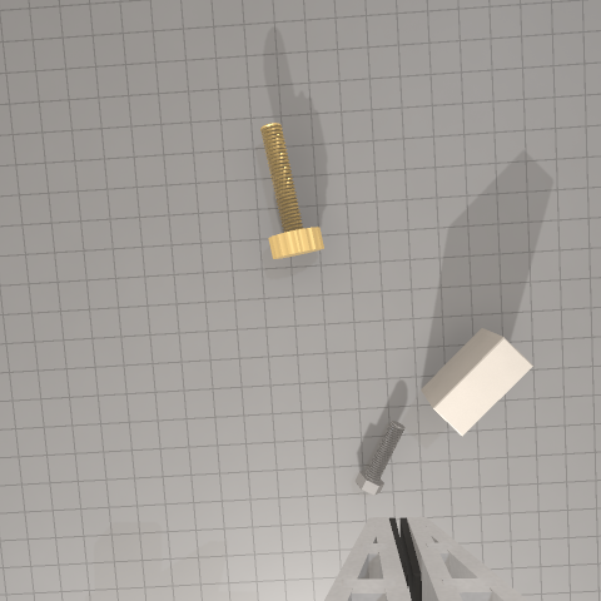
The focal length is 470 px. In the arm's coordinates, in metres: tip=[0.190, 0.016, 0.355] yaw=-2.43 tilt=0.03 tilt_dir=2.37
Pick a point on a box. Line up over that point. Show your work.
Box: at (475, 380)
Spot straight below the gripper: (357, 338)
Offset right in the image ≈ 0.076 m
Offset up in the image ≈ -0.022 m
Image right, in the arm's axes = (cos(yaw), sin(yaw)) = (cos(-2.43), sin(-2.43)) = (-0.757, -0.653)
Image up, in the arm's axes = (-sin(yaw), cos(yaw)) = (0.653, -0.757)
Move = offset right × image right + offset up × image up = 0.076 × (-0.757, -0.653) + (-0.022) × (0.653, -0.757) = (-0.072, -0.033) m
New position = tip + move = (0.190, 0.016) + (-0.072, -0.033) = (0.118, -0.017) m
Length of the move = √((-0.072)² + (-0.033)²) = 0.079 m
Already lined up (within 0.02 m)? 0.079 ≥ 0.02, so no
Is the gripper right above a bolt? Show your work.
Bolt: at (380, 461)
Spot straight below the gripper: (357, 338)
Offset right in the image ≈ 0.015 m
Offset up in the image ≈ -0.092 m
Image right, in the arm's axes = (cos(yaw), sin(yaw)) = (cos(-2.43), sin(-2.43)) = (-0.757, -0.653)
Image up, in the arm's axes = (-sin(yaw), cos(yaw)) = (0.653, -0.757)
Move = offset right × image right + offset up × image up = 0.015 × (-0.757, -0.653) + (-0.092) × (0.653, -0.757) = (-0.071, 0.060) m
New position = tip + move = (0.190, 0.016) + (-0.071, 0.060) = (0.119, 0.076) m
Length of the move = √((-0.071)² + 0.060²) = 0.093 m
Lined up (within 0.02 m)? 0.093 ≥ 0.02, so no
